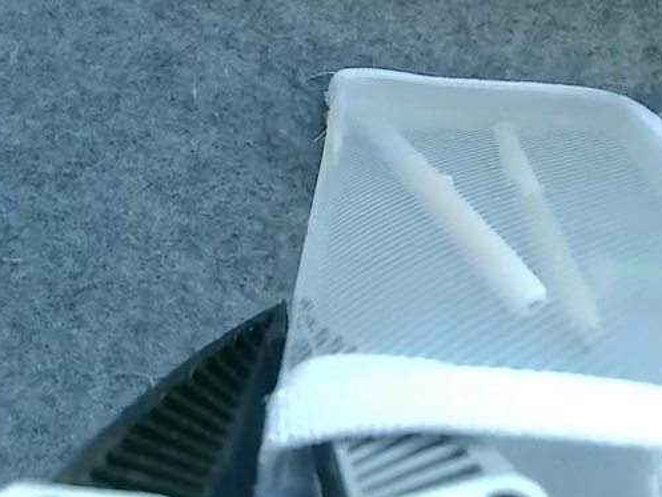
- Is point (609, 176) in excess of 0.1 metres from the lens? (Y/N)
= Y.
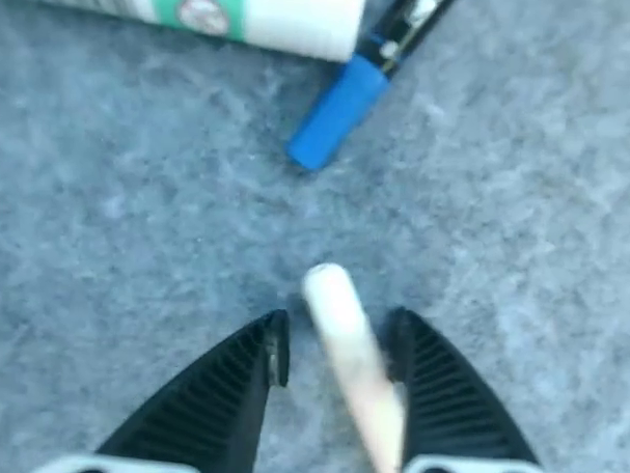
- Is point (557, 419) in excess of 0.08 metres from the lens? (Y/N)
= Y.
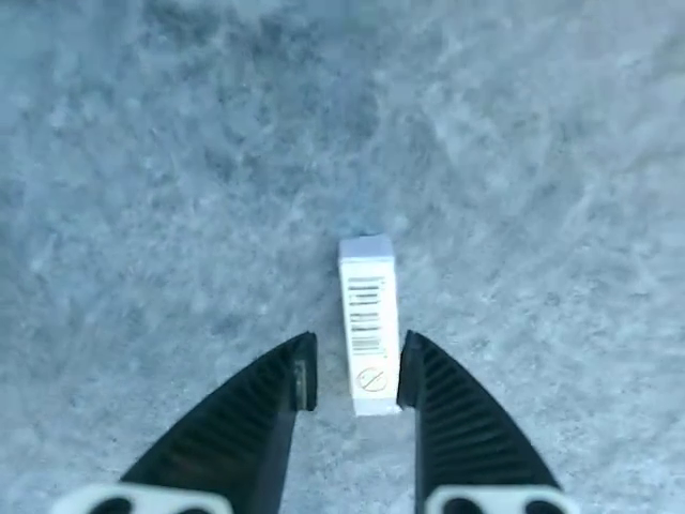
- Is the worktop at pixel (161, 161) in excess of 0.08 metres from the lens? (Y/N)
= Y.
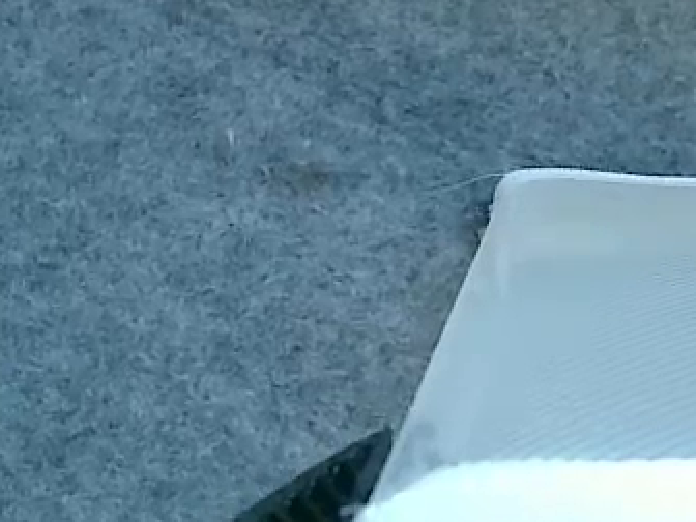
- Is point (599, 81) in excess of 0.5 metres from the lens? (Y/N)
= N.
